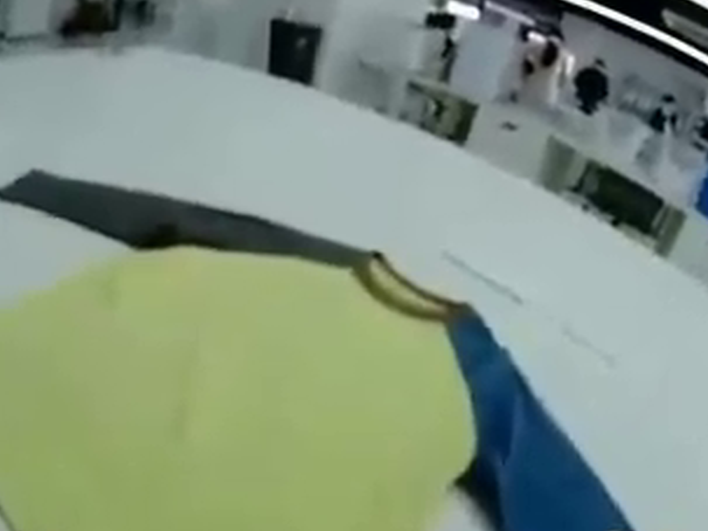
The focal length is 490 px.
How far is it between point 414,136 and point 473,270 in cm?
66.2

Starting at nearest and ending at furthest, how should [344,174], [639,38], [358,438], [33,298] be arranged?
[358,438] → [33,298] → [344,174] → [639,38]

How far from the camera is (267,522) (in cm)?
25.3

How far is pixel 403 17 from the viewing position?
10.386 ft

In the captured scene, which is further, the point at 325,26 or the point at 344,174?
the point at 325,26

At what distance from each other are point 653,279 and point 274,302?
74.7 cm

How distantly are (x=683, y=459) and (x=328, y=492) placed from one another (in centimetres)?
37.9

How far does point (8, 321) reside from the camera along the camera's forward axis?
0.327 m

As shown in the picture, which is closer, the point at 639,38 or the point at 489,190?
the point at 489,190

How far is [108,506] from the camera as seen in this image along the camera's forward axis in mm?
229

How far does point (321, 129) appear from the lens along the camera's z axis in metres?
1.030

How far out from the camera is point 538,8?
669.2 cm

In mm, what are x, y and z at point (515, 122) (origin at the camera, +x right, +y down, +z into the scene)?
(821, -736, 2360)

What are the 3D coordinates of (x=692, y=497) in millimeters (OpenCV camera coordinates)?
(331, 203, 352)

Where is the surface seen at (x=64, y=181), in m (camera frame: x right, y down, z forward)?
(-0.371, -0.120, 0.560)

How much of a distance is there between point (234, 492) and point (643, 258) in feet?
3.123

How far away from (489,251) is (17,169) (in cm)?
67.7

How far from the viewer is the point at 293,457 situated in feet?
0.985

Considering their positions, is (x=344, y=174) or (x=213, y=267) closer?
(x=213, y=267)

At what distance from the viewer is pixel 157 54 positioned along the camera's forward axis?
5.189ft

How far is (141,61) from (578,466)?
1.617m

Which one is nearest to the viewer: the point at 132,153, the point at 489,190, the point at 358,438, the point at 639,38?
the point at 358,438

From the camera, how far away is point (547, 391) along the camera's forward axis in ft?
1.429
